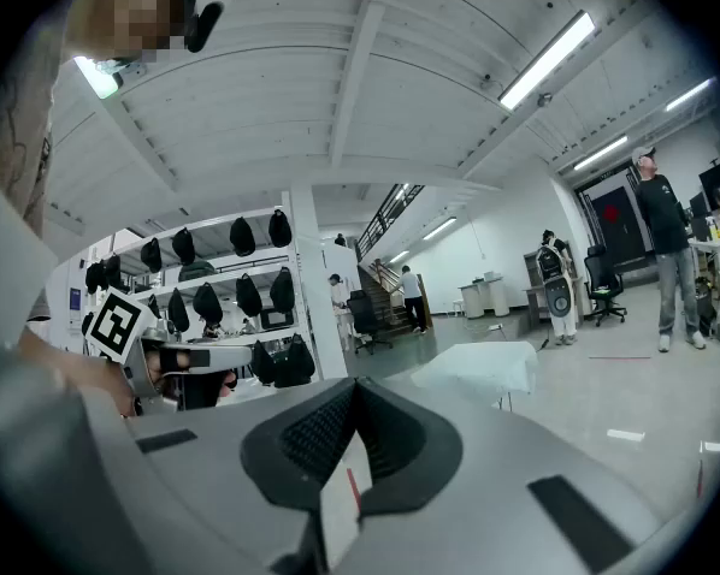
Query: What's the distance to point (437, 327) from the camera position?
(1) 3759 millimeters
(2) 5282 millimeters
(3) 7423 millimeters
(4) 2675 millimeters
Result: 1
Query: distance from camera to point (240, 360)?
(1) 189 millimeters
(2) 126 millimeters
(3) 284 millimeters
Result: 1
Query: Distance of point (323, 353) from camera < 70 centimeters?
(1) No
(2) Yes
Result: 1
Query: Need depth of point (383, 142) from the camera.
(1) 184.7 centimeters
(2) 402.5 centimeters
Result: 1
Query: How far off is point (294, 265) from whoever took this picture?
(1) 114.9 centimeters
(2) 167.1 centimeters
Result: 1
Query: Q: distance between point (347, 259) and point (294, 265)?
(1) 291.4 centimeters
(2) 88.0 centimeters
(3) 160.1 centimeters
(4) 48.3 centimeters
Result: 1
